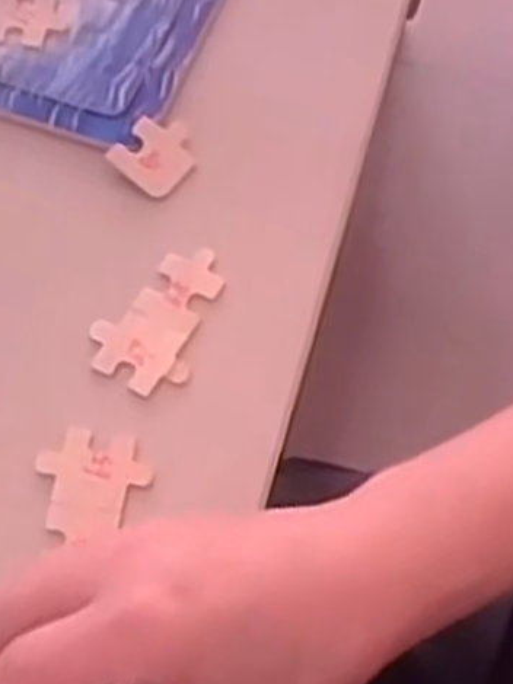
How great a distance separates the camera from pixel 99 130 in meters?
0.44

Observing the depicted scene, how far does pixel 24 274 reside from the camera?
418 mm

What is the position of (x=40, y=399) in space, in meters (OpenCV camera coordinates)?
(-0.076, 0.020, 0.394)

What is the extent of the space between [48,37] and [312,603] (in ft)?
0.86

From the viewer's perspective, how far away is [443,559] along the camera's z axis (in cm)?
31.3

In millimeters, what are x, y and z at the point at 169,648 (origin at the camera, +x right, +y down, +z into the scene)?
(-23, 82, 297)

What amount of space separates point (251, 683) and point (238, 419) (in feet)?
0.37

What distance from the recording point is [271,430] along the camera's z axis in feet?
1.29

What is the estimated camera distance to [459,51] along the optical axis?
1123mm

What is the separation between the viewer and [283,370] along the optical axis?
1.324ft

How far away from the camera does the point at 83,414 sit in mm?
392

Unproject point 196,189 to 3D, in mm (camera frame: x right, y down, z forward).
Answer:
(-23, -58, 434)

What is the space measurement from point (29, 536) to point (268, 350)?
0.11 meters

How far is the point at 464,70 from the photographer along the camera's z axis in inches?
44.57

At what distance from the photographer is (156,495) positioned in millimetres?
382
